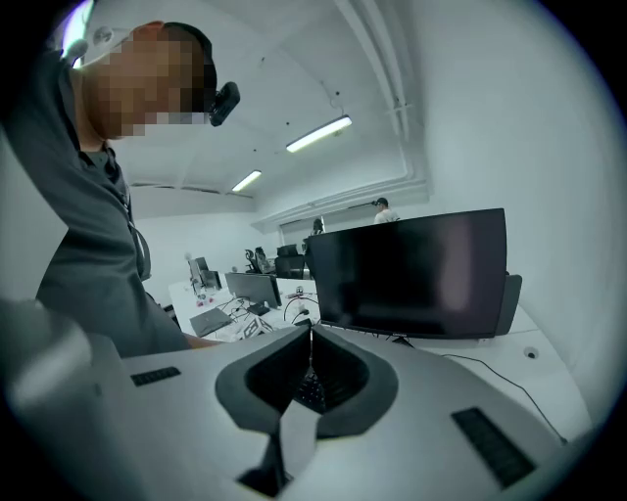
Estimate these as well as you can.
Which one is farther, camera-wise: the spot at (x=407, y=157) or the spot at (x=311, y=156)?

spot at (x=311, y=156)

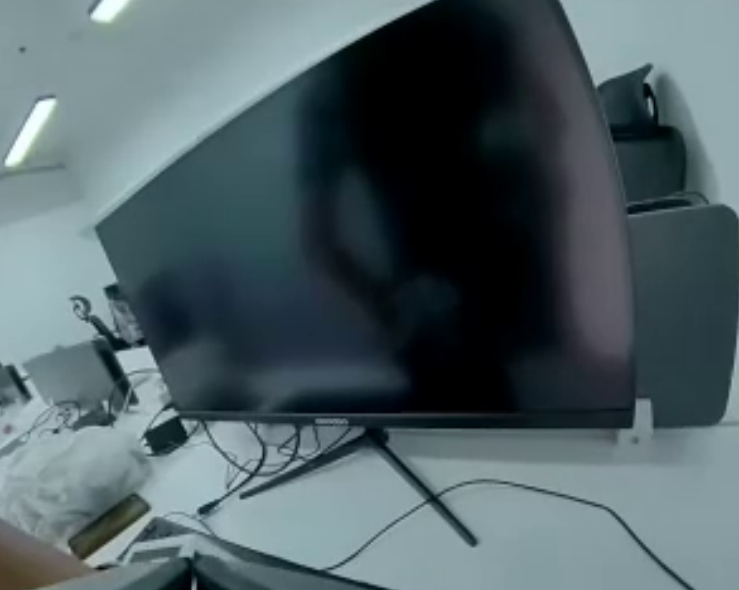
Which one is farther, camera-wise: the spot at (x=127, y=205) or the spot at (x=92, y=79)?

spot at (x=92, y=79)

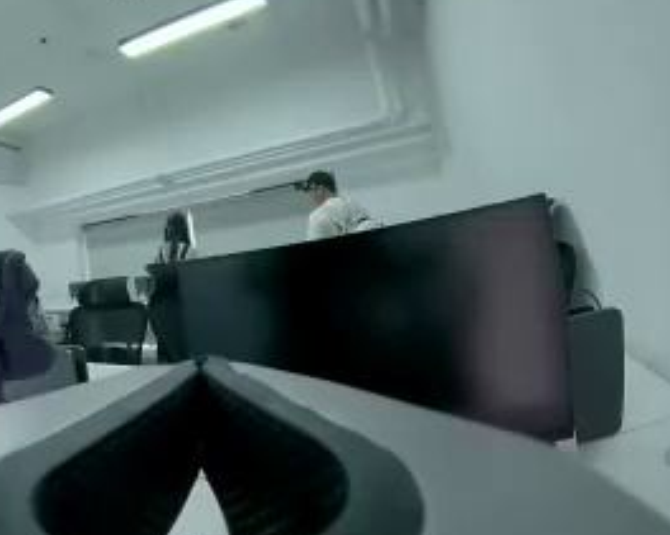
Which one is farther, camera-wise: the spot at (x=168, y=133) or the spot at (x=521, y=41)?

spot at (x=168, y=133)

